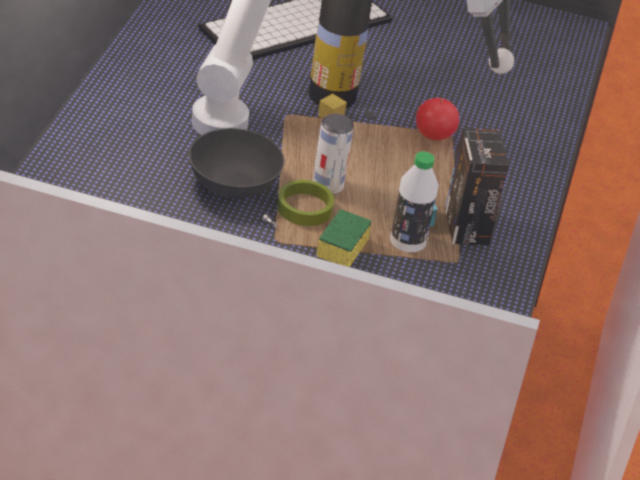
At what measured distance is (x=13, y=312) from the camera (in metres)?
2.382

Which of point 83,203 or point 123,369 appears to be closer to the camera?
point 83,203

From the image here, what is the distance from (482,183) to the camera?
2.517 m

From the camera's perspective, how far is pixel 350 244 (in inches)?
98.46

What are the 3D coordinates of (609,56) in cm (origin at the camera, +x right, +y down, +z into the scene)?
(82.6, -52.4, 456.1)

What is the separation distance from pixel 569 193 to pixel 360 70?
134.6cm

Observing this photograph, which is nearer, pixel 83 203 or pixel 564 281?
pixel 83 203

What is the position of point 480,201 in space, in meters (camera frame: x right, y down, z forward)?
(0.255, -0.061, 2.541)

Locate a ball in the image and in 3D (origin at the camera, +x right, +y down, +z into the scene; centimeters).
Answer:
(504,61), at (29.1, -28.2, 252.3)

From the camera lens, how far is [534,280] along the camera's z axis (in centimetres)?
255.3

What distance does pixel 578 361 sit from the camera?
356.5cm

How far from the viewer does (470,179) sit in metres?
2.510

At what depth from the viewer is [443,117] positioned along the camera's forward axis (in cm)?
276.3

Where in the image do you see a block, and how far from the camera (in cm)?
[331, 106], 279.4 cm

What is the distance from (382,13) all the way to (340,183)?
56.5 cm

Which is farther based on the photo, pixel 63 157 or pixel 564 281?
pixel 564 281

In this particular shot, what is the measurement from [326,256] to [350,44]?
1.443 ft

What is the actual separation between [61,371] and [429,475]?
22.81 inches

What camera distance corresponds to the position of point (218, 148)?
2673 millimetres
